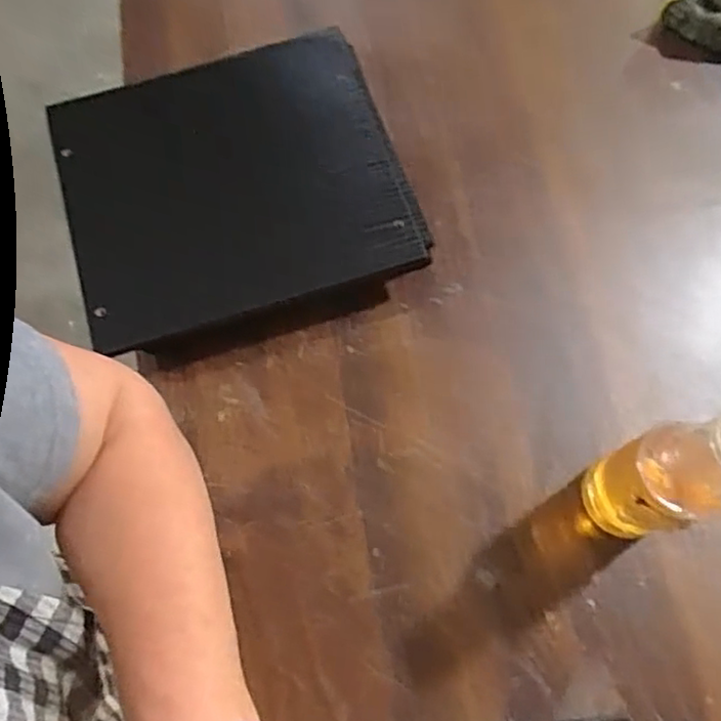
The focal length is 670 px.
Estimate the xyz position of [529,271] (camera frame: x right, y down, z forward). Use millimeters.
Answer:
(147, -77, 579)

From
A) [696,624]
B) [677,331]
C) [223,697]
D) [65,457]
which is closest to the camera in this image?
[223,697]

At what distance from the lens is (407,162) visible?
629 mm

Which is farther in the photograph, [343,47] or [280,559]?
[343,47]

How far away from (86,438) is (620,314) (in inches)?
17.42

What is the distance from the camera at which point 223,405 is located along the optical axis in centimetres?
54.3

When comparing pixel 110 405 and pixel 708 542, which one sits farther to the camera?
pixel 708 542

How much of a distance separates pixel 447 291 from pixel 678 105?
0.299m

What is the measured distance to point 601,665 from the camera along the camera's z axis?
474mm

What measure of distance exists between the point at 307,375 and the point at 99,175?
0.257 metres

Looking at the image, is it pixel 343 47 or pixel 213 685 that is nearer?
pixel 213 685

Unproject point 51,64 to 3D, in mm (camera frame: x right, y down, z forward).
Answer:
(-791, -759, 1704)

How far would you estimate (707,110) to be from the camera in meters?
0.633

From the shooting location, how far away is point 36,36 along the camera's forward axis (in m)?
1.688

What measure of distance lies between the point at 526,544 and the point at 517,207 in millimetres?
294

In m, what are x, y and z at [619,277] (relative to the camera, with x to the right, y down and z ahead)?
(0.229, -0.074, 0.590)

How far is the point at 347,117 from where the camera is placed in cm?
59.1

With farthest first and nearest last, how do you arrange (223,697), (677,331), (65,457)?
(677,331)
(65,457)
(223,697)

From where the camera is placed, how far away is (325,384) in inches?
21.69

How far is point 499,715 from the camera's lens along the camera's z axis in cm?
46.6

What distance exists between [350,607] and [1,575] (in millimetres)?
269

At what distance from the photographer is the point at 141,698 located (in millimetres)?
285

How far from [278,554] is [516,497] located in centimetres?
18.9
